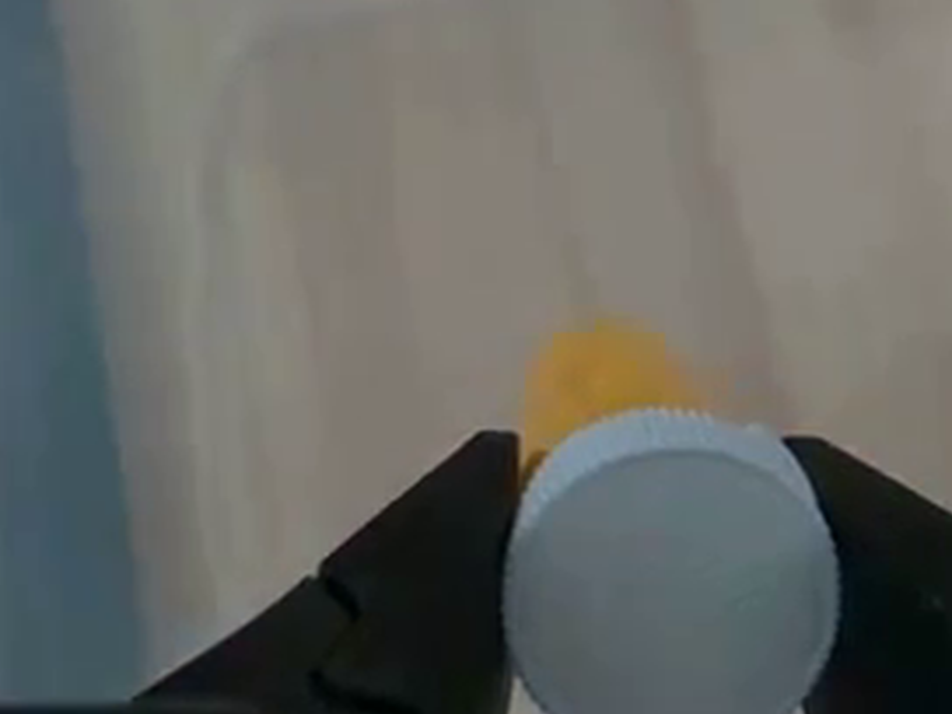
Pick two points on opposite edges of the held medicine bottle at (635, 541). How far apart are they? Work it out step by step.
Actual size ≈ 2.5 cm
Endpoints: (516, 528), (839, 565)
Apparent size = √((839 − 516)² + (565 − 528)²) = 325 px
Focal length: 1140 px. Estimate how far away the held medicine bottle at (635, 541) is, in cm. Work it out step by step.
Depth = focal length × actual size ÷ apparent size = 1140 × 2.5 ÷ 325 = 8.8 cm
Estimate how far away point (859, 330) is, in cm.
18.0
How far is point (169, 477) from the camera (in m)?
0.222
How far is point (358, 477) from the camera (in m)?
0.207
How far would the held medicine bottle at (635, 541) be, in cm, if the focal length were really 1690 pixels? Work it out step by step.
Depth = focal length × actual size ÷ apparent size = 1690 × 2.5 ÷ 325 = 13.0 cm
